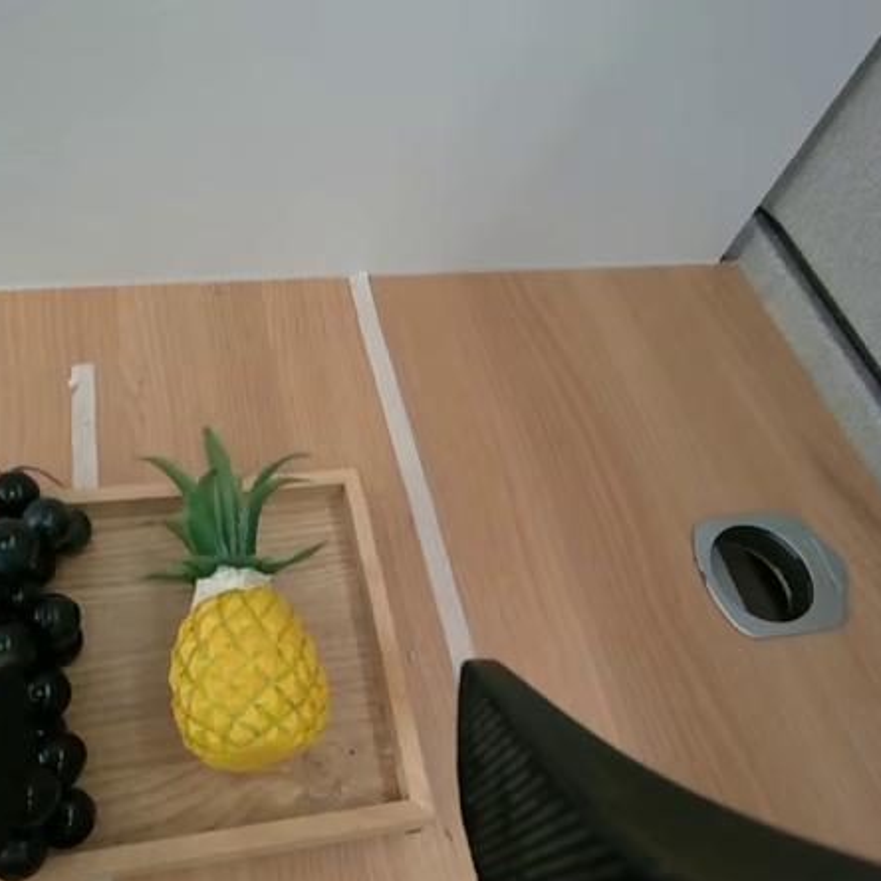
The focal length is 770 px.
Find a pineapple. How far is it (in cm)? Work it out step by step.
Location: (249, 675)
Edge pixels: (231, 467), (252, 770)
Size in pixels = √((252 - 231)² + (770 - 467)²) = 304 px
Actual size ≈ 11.4 cm
Depth = focal length × actual size / size in pixels = 770 × 11.4 / 304 = 28.9 cm
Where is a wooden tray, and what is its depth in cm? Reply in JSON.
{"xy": [173, 812], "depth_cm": 29.6}
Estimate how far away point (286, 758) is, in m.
0.28
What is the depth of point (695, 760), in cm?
33.9
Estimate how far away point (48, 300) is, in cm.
43.3
